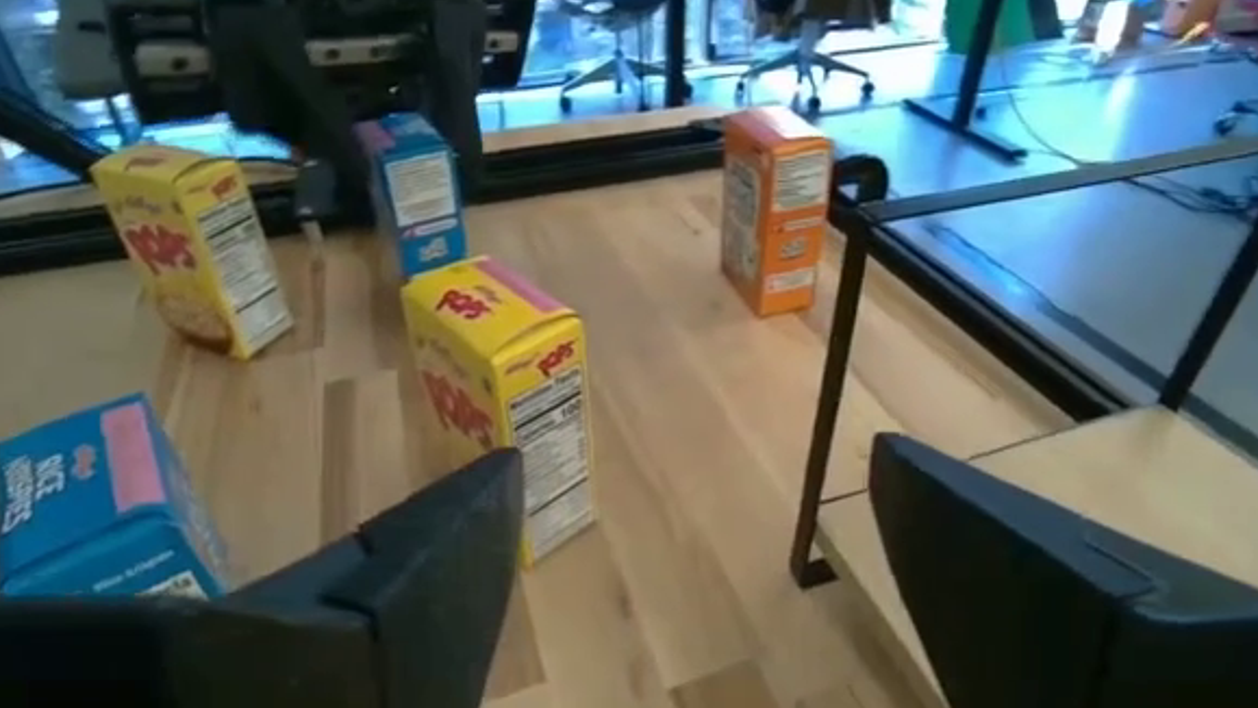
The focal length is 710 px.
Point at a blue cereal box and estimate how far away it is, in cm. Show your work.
Location: (416, 190)
Edges: (376, 201), (457, 184)
Size in the image = sqrt((457 - 376)^2 + (201 - 184)^2) = 83 px
Physical size: about 5.0 cm
Depth = focal length * physical size / size in the image = 710 * 5.0 / 83 = 42.8 cm
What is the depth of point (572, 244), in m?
0.578
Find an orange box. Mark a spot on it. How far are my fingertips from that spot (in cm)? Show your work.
Where the fingertips would meet: pixel (704, 463), depth: about 10.9 cm
Orange box: pixel (778, 153), depth: about 42.1 cm
Ahead = object depth - fingertip depth = 42.1 - 10.9 = 31.2 cm
Right of the fingertips: about 7.5 cm
Down from the fingertips: about -13.2 cm
Distance = sqrt(ahead^2 + right^2 + down^2) = sqrt(31.2^2 + 7.5^2 + (-13.2)^2) = 34.7 cm
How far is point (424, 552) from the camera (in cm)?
6.9
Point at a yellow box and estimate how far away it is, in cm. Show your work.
Location: (174, 190)
Edges: (154, 147), (249, 354)
Size in the image = sqrt((249 - 154)^2 + (354 - 147)^2) = 228 px
Physical size: about 13.3 cm
Depth = focal length * physical size / size in the image = 710 * 13.3 / 228 = 41.4 cm
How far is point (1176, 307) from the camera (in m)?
2.067
